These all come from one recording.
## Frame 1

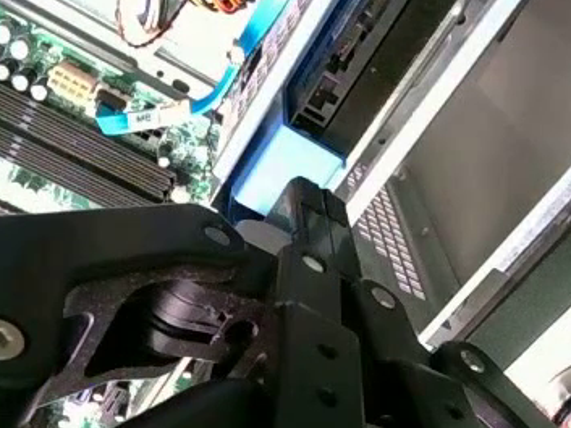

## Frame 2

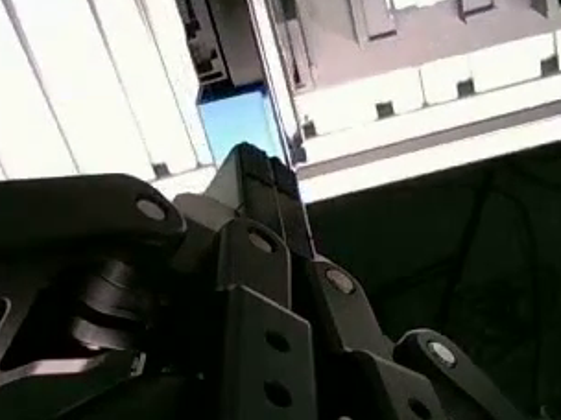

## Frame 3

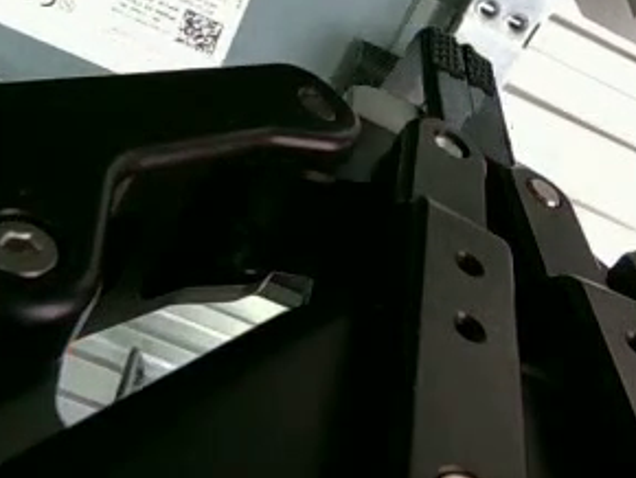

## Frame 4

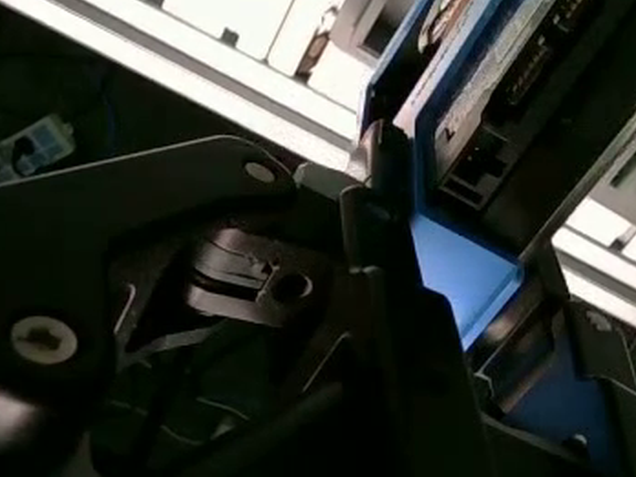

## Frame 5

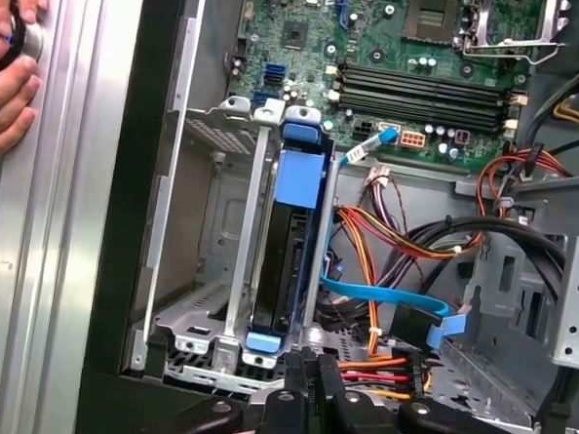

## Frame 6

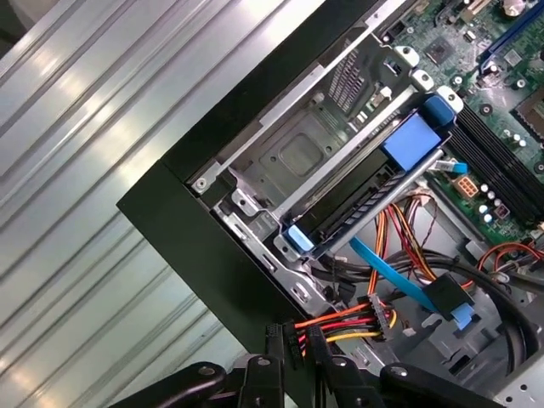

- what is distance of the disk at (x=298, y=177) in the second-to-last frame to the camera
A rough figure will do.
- About 7 inches.
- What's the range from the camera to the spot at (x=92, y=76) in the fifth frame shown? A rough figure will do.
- About 14 inches.
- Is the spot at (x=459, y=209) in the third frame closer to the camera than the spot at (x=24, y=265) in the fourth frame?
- No.
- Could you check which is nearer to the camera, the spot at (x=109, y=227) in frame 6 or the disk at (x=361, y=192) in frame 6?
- The disk at (x=361, y=192) in frame 6.
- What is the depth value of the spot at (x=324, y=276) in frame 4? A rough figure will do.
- About 4 inches.
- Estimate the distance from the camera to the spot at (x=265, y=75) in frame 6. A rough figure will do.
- About 7 inches.
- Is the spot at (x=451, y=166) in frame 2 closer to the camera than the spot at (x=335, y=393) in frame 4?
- No.
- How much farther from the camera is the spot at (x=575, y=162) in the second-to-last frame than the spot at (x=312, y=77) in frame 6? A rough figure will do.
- 6 inches.
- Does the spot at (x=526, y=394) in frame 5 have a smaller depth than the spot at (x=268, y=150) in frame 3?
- No.
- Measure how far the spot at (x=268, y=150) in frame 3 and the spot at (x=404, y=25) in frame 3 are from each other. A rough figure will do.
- About 4 inches.
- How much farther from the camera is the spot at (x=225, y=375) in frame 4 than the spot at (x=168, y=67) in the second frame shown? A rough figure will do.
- 47 inches.
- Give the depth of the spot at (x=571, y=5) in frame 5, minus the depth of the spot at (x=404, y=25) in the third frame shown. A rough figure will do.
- 3 inches.
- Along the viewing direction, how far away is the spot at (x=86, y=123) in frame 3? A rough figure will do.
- About 4 inches.
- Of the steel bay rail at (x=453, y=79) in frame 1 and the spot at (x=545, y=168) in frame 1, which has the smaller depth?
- The steel bay rail at (x=453, y=79) in frame 1.
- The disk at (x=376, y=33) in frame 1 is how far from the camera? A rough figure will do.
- About 7 inches.
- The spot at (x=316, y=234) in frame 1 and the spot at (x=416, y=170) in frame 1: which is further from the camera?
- The spot at (x=416, y=170) in frame 1.
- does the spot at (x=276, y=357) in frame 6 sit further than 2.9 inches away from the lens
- Yes.
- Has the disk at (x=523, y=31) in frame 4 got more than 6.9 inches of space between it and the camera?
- No.
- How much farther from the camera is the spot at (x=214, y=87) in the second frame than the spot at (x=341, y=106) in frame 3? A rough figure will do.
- 4 inches.
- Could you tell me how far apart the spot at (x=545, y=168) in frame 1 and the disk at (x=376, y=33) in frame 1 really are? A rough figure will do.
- About 3 inches.
